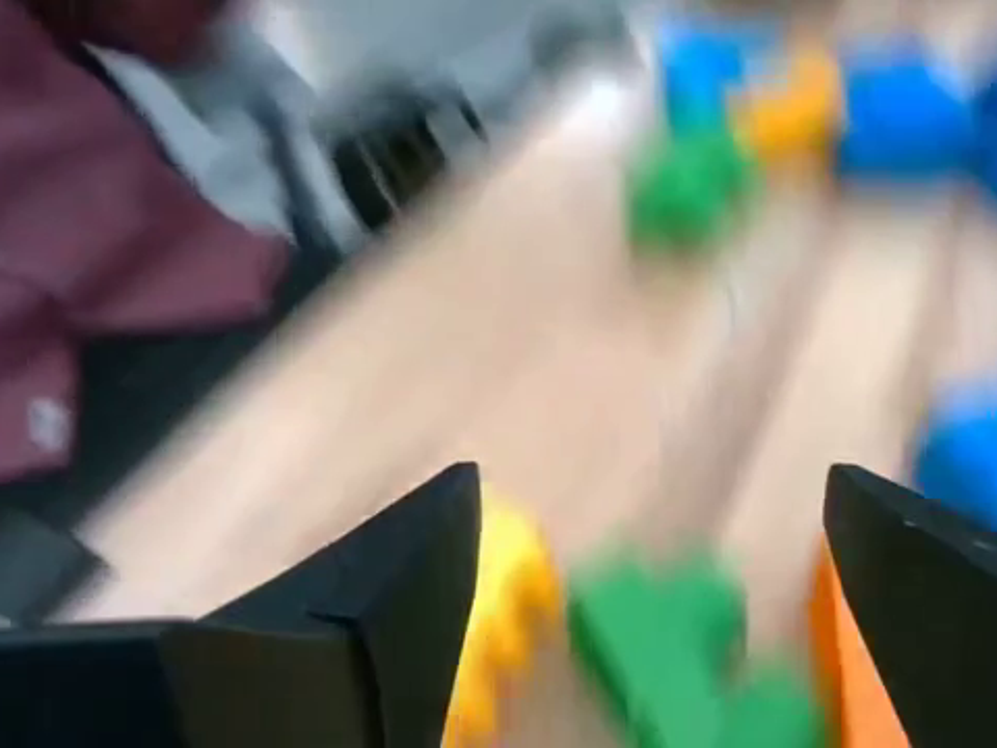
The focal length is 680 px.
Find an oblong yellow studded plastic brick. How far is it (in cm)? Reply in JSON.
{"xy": [788, 113], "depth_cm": 31.3}
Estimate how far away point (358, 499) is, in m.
0.223
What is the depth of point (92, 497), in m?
0.234
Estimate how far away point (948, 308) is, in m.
0.260
